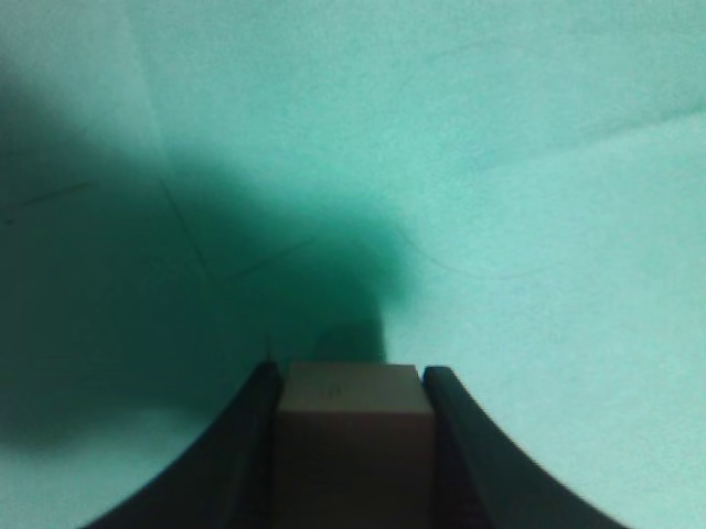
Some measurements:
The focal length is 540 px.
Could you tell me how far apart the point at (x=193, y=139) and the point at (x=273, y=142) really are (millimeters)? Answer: 18 millimeters
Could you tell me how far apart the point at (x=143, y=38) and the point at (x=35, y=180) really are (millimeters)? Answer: 40 millimeters
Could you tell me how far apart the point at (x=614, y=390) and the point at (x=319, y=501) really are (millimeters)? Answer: 94 millimeters
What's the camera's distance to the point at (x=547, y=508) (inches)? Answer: 2.7 inches
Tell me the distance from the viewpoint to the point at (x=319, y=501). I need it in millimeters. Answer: 98 millimeters
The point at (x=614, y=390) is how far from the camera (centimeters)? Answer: 15.0 centimeters
